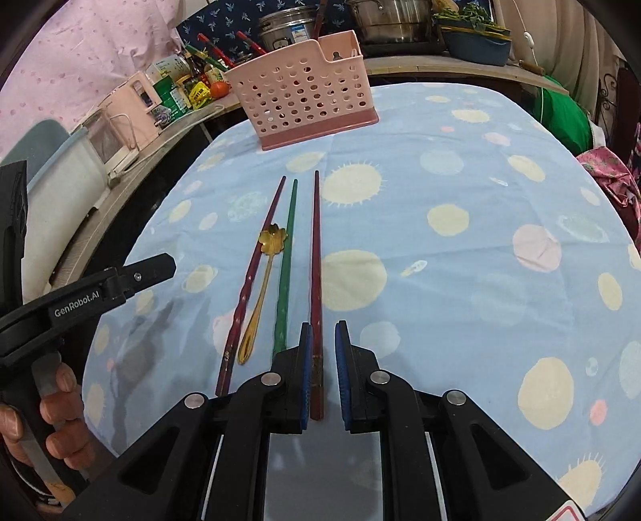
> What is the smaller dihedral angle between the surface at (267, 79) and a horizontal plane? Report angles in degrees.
About 89 degrees.
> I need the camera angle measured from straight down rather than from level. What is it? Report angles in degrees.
About 40 degrees.
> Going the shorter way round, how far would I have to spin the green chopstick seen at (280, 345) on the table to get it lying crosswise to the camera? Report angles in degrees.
About 90 degrees.
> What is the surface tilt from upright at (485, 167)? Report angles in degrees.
About 90 degrees.
